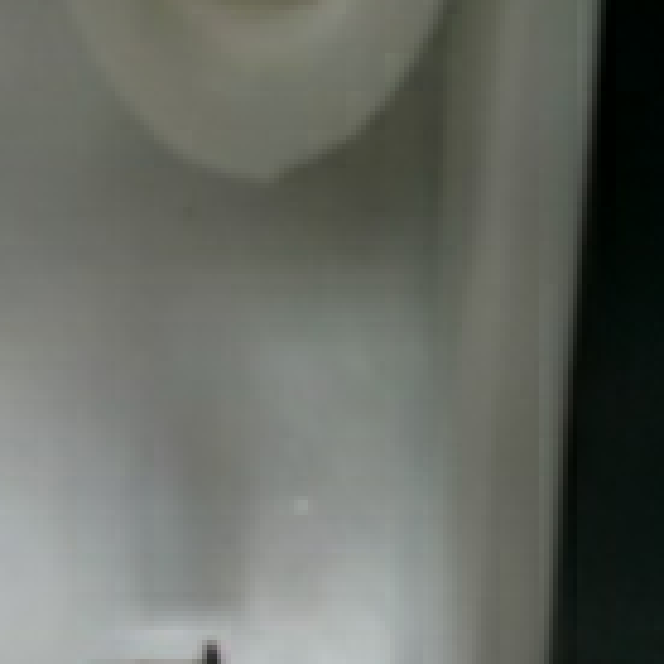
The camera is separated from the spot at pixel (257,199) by nine centimetres.
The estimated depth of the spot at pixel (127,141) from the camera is nine centimetres.
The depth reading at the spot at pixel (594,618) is nine centimetres.
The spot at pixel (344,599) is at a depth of ten centimetres.
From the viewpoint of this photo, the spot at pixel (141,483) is nine centimetres away.
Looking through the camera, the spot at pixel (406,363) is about nine centimetres away.
